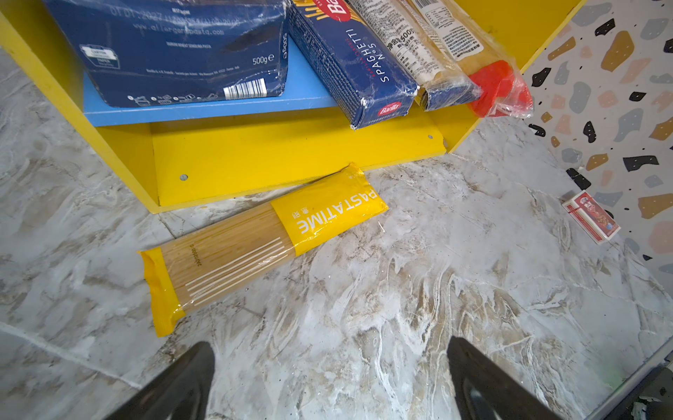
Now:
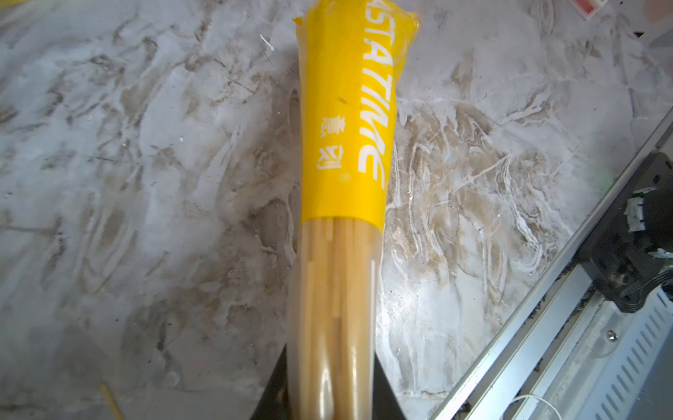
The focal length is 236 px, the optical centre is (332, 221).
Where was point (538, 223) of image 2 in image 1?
[554, 398]
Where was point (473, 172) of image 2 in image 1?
[504, 342]
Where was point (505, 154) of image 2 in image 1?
[529, 334]
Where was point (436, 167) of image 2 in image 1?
[477, 332]
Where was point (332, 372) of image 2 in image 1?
out of view
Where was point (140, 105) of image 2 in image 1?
[313, 252]
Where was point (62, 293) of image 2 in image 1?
[258, 353]
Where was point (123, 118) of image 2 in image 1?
[304, 258]
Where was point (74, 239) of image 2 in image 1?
[269, 323]
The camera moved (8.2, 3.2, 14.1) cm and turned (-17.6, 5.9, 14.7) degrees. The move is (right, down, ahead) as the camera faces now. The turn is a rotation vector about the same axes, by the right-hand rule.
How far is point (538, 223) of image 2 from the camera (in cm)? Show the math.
In image 1: (554, 398)
Lens distortion: small, but non-square pixels can throw off triangulation
Depth ≈ 23.4 cm
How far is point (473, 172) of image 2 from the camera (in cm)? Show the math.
In image 1: (504, 342)
Lens distortion: small, but non-square pixels can throw off triangulation
Depth ≈ 22.8 cm
